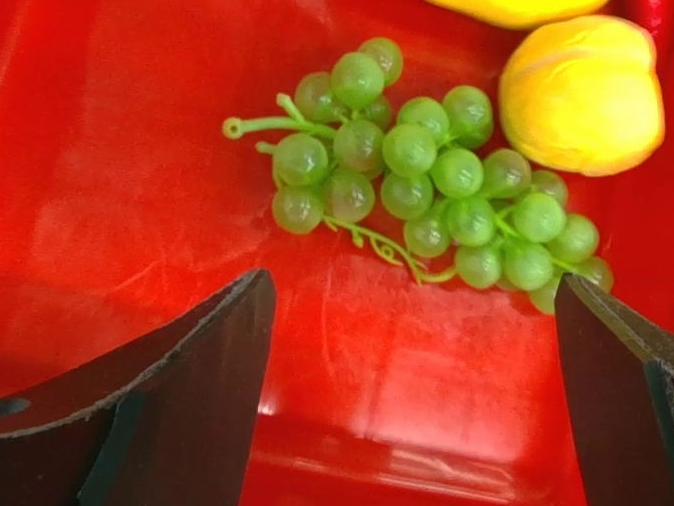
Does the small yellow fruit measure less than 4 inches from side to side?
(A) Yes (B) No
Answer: (A)
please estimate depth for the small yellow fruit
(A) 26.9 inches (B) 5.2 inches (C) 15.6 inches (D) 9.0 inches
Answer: (D)
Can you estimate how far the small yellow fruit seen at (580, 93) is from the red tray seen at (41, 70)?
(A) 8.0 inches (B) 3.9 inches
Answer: (A)
